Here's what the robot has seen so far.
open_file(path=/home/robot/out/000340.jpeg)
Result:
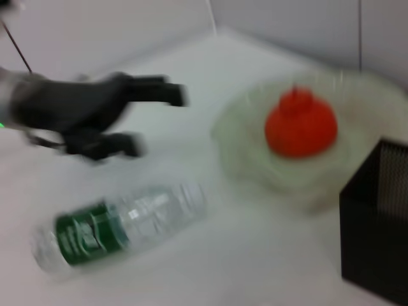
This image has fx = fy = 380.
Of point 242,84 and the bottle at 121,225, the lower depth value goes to the bottle at 121,225.
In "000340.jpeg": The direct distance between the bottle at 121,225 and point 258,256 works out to 13.4 cm.
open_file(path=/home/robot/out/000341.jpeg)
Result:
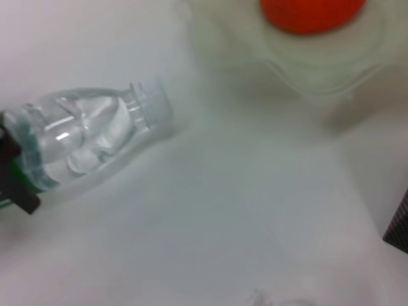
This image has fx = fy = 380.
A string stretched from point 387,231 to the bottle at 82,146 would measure 18.6 cm.
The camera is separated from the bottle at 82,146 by 24.3 cm.
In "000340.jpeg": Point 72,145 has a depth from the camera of 33.5 cm.
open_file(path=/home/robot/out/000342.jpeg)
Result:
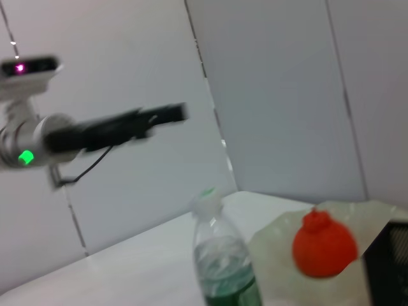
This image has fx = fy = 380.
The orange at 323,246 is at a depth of 49.0 cm.
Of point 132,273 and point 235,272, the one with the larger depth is point 132,273.
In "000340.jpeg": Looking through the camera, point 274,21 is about 69.8 cm away.
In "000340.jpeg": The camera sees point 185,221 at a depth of 40.7 cm.
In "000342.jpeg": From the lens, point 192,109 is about 95.4 cm away.
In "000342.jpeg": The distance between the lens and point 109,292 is 64.6 cm.
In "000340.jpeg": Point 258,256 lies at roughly 35.5 cm from the camera.
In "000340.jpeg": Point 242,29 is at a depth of 75.0 cm.
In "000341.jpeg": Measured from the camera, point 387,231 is 21.7 cm away.
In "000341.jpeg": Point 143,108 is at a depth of 25.6 cm.
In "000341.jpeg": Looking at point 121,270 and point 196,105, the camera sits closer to point 121,270.
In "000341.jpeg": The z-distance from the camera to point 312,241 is 22.9 cm.
